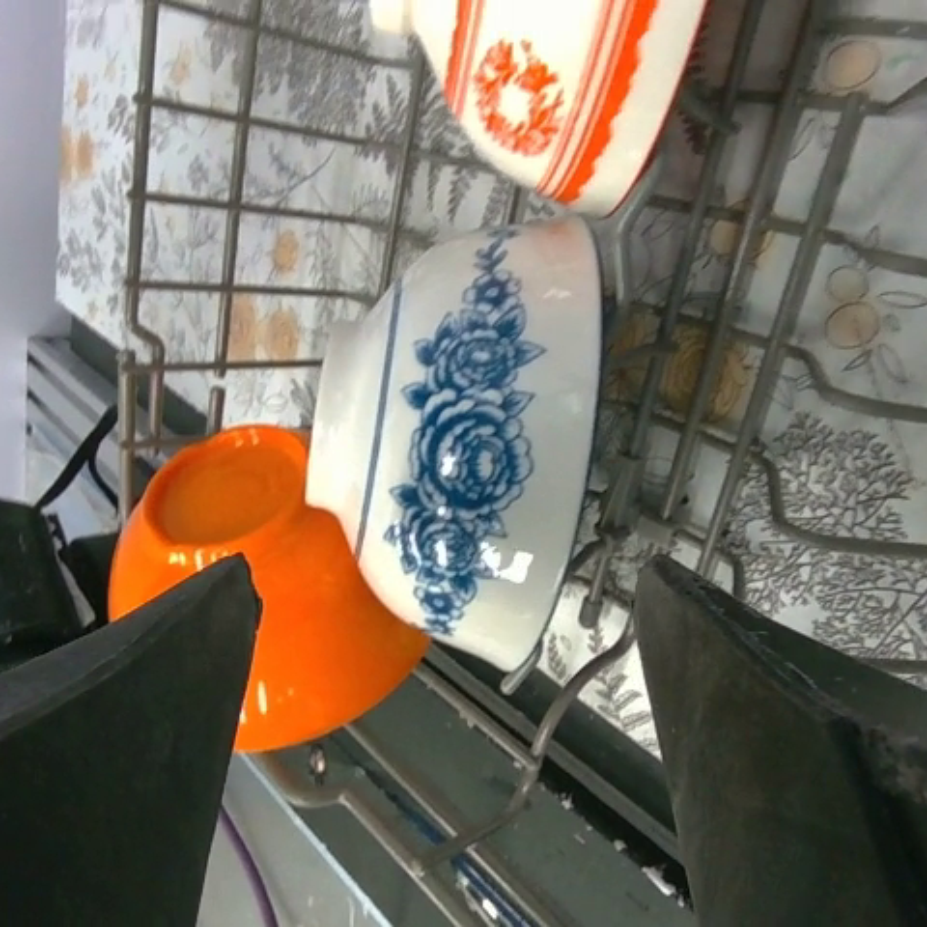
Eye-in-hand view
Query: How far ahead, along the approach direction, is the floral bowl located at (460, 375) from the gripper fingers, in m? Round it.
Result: 0.04 m.
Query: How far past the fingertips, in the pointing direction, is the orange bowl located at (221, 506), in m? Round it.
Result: 0.07 m.
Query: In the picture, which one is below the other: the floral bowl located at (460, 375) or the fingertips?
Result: The fingertips.
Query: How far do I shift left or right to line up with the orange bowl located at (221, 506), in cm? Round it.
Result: 7 cm left.
